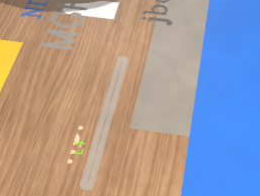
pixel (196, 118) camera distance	36.4 centimetres
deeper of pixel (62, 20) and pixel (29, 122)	Pixel (62, 20)
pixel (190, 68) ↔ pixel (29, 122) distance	11.8 centimetres
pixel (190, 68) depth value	39.5 centimetres
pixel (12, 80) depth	38.8 centimetres
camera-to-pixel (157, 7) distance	44.1 centimetres
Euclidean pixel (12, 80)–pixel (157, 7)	13.0 centimetres
